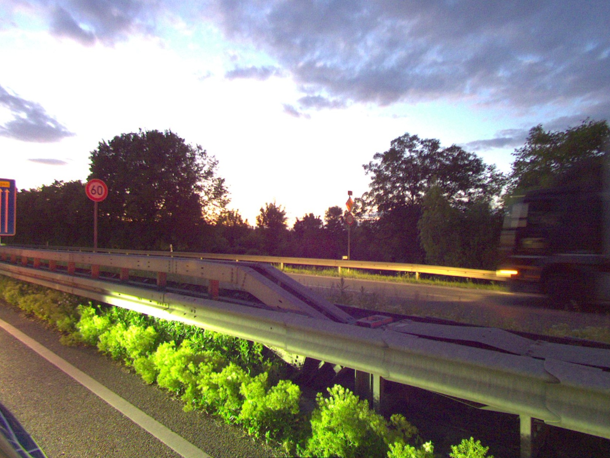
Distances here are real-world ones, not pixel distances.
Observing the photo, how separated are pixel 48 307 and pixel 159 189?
28117 mm

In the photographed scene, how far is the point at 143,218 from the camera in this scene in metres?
34.4

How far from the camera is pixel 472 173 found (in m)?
34.3

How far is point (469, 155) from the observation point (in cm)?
3482

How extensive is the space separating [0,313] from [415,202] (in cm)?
2919

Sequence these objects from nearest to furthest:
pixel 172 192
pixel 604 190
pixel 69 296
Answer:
pixel 69 296
pixel 604 190
pixel 172 192

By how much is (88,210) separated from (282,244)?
21.9 meters

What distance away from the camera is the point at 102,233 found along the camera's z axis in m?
43.8

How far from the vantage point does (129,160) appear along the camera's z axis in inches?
1350

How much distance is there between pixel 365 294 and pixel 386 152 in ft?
77.7

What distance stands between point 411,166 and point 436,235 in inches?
681

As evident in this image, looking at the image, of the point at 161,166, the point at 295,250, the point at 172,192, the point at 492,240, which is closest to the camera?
the point at 492,240

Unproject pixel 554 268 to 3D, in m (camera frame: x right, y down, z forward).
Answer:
(6.14, 0.93, 9.37)

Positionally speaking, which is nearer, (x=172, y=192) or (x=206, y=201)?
(x=172, y=192)

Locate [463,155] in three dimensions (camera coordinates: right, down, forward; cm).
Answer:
(1407, -637, 3372)

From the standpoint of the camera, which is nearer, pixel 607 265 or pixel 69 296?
pixel 69 296

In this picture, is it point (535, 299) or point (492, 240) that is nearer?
point (535, 299)

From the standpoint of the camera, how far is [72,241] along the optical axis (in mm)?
50745

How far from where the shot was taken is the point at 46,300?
6709 mm

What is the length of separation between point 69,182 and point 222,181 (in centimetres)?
2756

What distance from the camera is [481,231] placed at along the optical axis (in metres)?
17.9

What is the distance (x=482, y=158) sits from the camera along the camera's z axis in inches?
1245

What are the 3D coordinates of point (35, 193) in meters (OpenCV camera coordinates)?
(-43.62, -5.62, 61.41)
